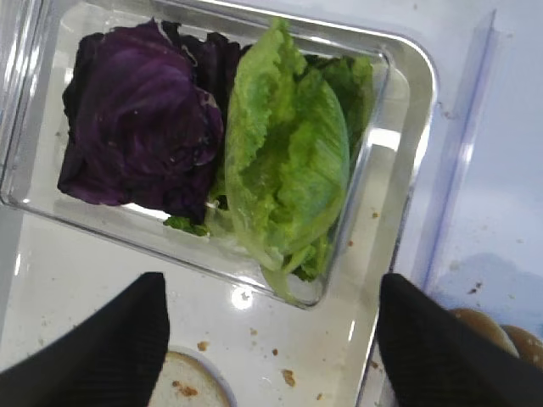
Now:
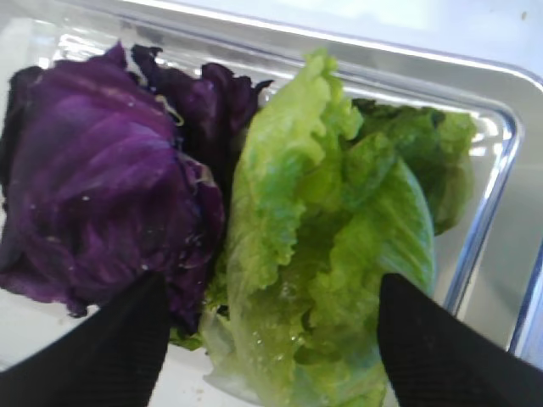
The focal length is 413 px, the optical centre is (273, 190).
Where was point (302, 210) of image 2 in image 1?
[270, 113]
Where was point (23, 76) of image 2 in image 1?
[90, 39]
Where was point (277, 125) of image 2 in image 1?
[255, 59]
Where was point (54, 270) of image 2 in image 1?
[109, 169]
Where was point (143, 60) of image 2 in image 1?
[169, 30]
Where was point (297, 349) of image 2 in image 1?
[270, 212]
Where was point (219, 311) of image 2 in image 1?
[219, 206]
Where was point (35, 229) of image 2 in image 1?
[99, 137]
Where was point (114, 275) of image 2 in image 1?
[151, 167]
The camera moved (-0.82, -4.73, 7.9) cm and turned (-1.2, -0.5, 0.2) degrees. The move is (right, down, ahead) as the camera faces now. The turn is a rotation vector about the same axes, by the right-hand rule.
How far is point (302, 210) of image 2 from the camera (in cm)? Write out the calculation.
Same point in image 1: (270, 113)
Lens distortion: small
With the camera's turn undone = (270, 113) rotated by (1.2, 0.5, -0.2) degrees = (273, 104)
Parallax in y = 104 − 210 = -106 px
Pixels from centre = 104 − 190 = -86 px
Depth = (focal length × move down − pixels from centre × move ahead) / parallax = (413 × (-4.73) − (-86) × 7.9) / (-106) = (-1953.49 − (-679.4)) / (-106) = -1274.09 / (-106) = 12.0 cm
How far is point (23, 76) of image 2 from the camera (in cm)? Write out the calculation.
Same point in image 1: (90, 39)
Lens distortion: small
With the camera's turn undone = (90, 39) rotated by (1.2, 0.5, -0.2) degrees = (92, 30)
Parallax in x = 92 − 23 = 69 px
Pixels from centre = 92 − 273 = -181 px
Depth = (focal length × move right − pixels from centre × move ahead) / parallax = (413 × (-0.82) − (-181) × 7.9) / 69 = (-338.66 − (-1429.9)) / 69 = 1091.24 / 69 = 15.8 cm
